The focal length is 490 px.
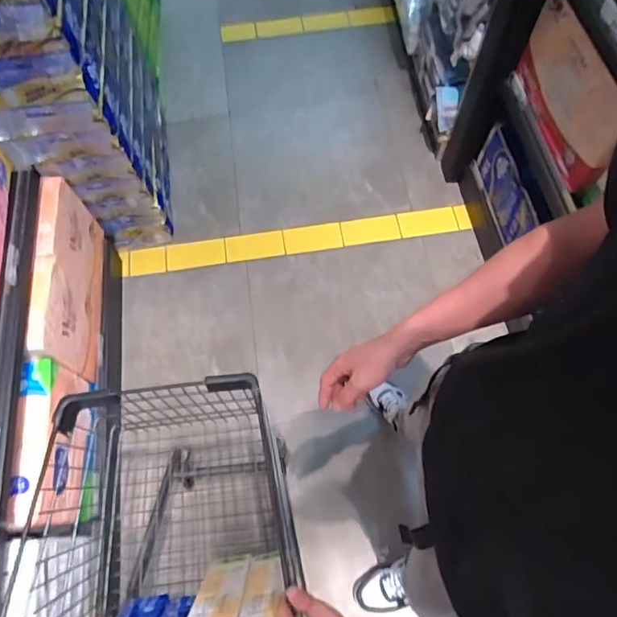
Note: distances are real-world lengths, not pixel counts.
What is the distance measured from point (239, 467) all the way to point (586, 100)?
1.164 m

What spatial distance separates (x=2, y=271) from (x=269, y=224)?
2.803 feet

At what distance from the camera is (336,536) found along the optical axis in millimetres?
1339

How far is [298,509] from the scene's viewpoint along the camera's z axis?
136.2 cm

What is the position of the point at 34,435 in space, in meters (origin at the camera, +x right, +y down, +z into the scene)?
(-0.581, 0.268, 1.064)

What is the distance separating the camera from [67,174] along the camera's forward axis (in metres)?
1.297

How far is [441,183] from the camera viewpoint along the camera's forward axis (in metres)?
1.754

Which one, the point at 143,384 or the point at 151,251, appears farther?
the point at 151,251

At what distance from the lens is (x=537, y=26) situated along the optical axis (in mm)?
1160

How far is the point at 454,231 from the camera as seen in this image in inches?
66.82

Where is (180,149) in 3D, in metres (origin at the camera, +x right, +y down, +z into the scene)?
(-0.506, -0.634, 1.926)

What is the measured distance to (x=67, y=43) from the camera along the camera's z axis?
0.968 meters

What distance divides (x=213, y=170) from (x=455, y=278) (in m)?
0.884

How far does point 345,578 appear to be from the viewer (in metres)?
1.295

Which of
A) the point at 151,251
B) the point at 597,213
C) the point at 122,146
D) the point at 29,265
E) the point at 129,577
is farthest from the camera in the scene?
the point at 151,251

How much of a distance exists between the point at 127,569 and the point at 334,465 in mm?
617

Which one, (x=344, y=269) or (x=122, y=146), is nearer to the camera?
(x=122, y=146)

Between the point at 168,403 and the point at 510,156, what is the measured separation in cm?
113.0

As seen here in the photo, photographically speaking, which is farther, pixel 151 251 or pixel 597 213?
pixel 151 251

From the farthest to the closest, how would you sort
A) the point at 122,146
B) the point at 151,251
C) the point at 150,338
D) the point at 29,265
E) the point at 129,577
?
the point at 151,251 > the point at 150,338 > the point at 122,146 > the point at 29,265 > the point at 129,577

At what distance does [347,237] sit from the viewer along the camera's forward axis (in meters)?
1.736

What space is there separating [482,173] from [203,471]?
122.3cm

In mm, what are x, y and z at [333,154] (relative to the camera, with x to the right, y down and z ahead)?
(104, -638, 2008)
